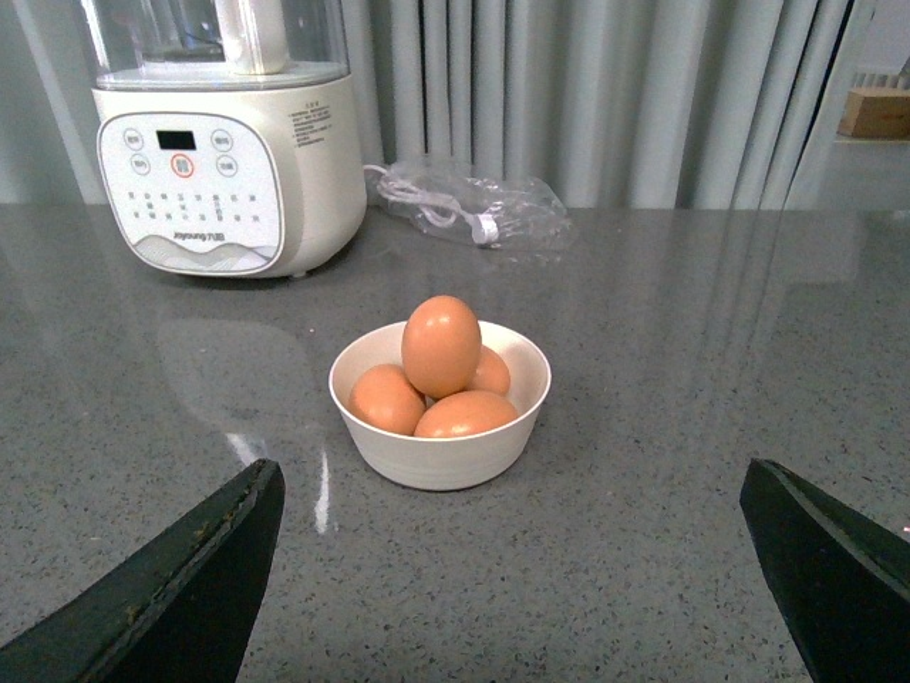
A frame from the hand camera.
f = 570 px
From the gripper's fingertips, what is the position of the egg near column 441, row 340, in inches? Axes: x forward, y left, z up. (7.3, 0.6, 1.0)
